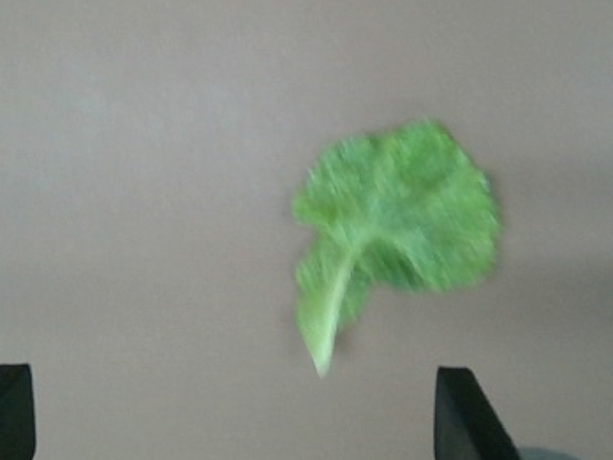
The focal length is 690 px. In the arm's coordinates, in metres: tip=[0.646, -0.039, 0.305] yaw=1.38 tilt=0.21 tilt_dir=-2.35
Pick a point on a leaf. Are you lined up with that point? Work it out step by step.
Leaf: at (398, 205)
Going straight down, the gripper lands at: (340, 253)
Error right in the image ≈ 0.039 m
Error up in the image ≈ 0.031 m
Image right, in the arm's axes = (cos(yaw), sin(yaw)) = (cos(1.38), sin(1.38)) = (0.190, 0.982)
Image up, in the arm's axes = (-sin(yaw), cos(yaw)) = (-0.982, 0.190)
Move = error right × image right + error up × image up = 0.039 × (0.190, 0.982) + 0.031 × (-0.982, 0.190) = (-0.023, 0.044) m
Target = tip + move = (0.646, -0.039) + (-0.023, 0.044) = (0.623, 0.005) m
Distance to move = √((-0.023)² + 0.044²) = 0.050 m
Lined up (within 0.02 m)? 0.050 ≥ 0.02, so no
